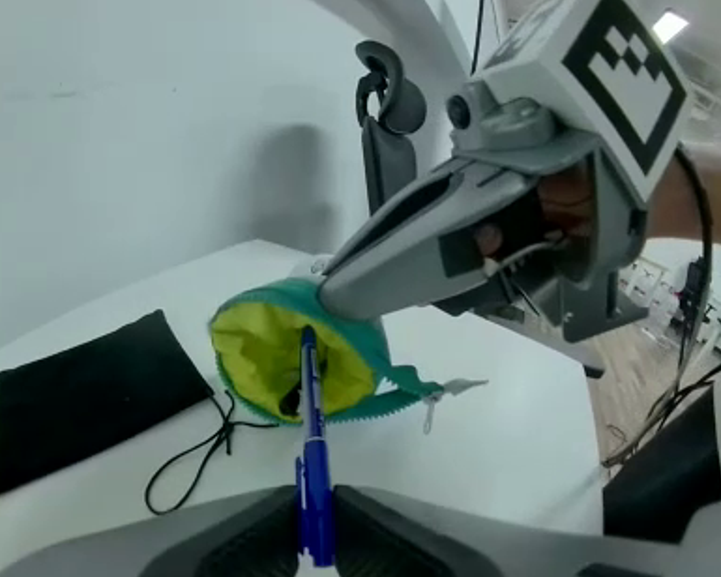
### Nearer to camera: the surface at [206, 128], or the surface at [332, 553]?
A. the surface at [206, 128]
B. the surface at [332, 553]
B

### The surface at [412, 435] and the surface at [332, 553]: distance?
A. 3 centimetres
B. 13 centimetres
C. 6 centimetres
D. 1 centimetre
B

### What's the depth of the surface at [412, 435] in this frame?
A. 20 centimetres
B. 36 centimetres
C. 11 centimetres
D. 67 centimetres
A

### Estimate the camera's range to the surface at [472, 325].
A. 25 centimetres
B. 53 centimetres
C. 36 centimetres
C

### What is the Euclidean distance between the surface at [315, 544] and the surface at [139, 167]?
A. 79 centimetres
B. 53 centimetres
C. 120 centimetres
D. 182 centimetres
B

